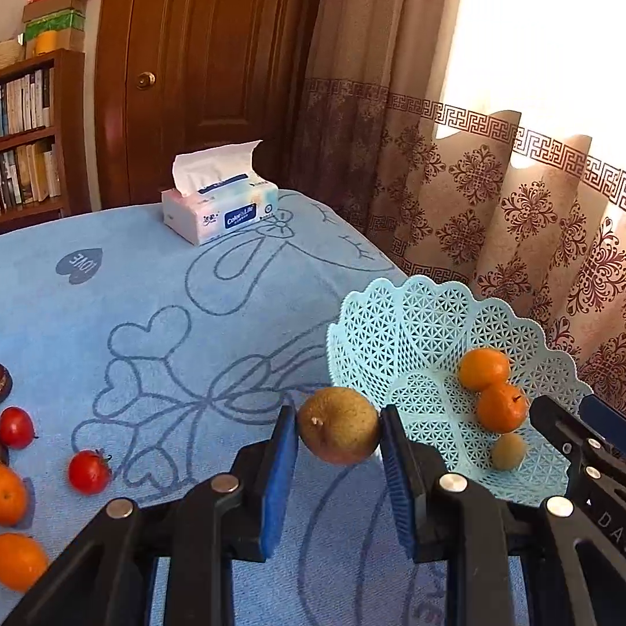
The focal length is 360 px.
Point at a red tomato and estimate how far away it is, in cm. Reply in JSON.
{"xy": [89, 473], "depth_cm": 15.5}
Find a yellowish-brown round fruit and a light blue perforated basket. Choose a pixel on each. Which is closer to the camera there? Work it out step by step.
Yellowish-brown round fruit: at (337, 424), depth ≈ 10.7 cm
Light blue perforated basket: at (398, 343), depth ≈ 29.0 cm
Compare the depths: 10.7 < 29.0
Answer: yellowish-brown round fruit
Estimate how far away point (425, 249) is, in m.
0.841
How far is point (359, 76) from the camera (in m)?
0.832
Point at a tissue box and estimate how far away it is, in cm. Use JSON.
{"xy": [198, 218], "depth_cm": 36.1}
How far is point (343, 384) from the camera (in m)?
0.222
